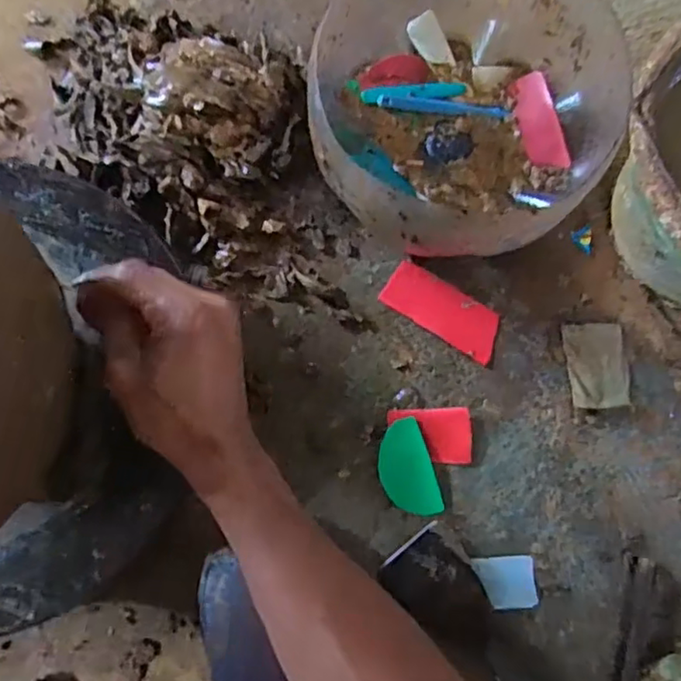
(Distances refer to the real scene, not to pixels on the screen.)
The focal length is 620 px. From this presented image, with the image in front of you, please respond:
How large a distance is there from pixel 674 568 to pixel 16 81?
2.419 feet

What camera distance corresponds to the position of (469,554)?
517mm

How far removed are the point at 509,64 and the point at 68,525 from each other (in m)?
0.554

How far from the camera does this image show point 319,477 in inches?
21.10

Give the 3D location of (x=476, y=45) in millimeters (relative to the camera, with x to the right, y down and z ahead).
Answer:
(130, -281, 589)

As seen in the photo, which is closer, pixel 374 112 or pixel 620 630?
pixel 620 630

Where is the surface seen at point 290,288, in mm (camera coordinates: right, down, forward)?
(-45, -47, 557)

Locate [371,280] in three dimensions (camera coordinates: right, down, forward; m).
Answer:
(0.028, -0.055, 0.569)

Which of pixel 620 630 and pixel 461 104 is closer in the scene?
pixel 620 630

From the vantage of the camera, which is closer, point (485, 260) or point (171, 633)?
point (171, 633)

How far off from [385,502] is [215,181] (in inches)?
12.53

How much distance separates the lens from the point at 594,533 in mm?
531

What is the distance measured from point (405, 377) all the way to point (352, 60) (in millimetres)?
295

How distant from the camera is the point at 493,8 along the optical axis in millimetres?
570

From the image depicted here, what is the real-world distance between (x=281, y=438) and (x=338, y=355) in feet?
0.288

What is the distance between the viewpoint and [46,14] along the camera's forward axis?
0.596 m

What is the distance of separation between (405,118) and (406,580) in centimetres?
40.9

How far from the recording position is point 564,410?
0.547m

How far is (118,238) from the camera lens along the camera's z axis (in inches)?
18.55

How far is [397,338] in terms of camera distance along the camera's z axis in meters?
0.558

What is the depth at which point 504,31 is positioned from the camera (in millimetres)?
577
